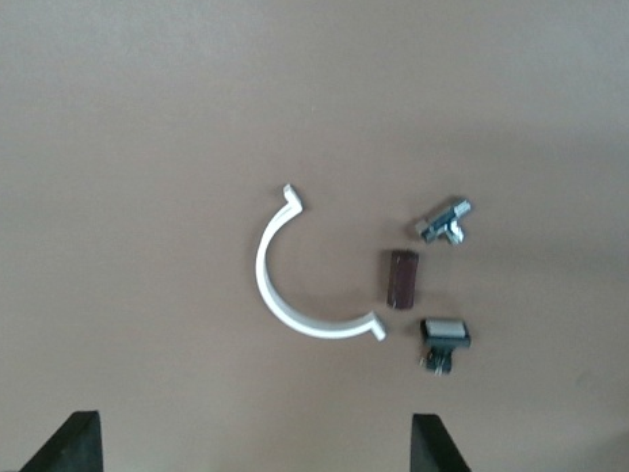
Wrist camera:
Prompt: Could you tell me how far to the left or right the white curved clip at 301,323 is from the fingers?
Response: About 2.4 cm right, I think.

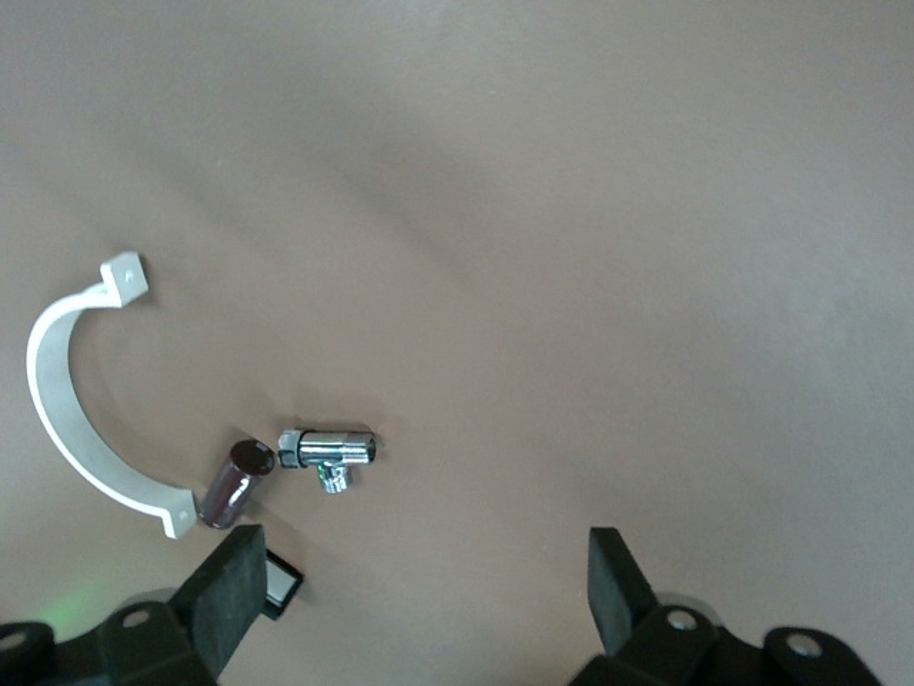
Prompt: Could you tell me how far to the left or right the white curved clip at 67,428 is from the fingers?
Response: About 26.5 cm left, I think.

